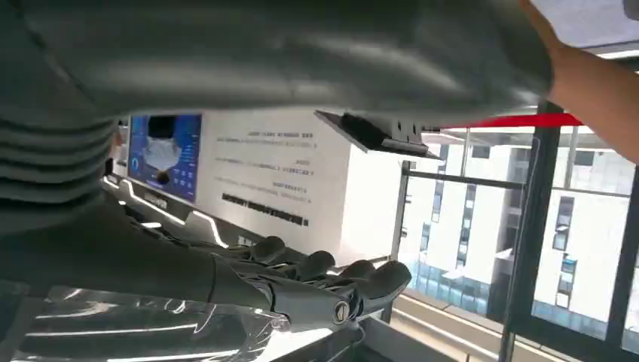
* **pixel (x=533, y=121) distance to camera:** 4 feet
